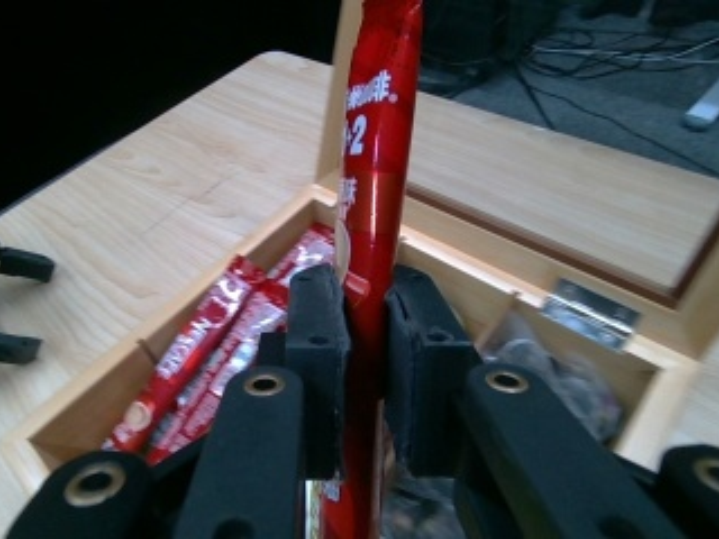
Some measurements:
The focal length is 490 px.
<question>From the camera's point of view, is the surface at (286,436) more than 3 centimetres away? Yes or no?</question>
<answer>yes</answer>
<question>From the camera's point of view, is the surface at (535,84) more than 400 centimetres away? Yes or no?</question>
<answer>no</answer>
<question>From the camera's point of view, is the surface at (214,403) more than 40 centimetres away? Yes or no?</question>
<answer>no</answer>
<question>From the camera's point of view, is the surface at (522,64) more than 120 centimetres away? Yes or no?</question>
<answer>yes</answer>
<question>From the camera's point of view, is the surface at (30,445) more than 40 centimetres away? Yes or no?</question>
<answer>no</answer>
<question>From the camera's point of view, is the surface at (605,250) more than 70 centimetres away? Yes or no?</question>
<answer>no</answer>
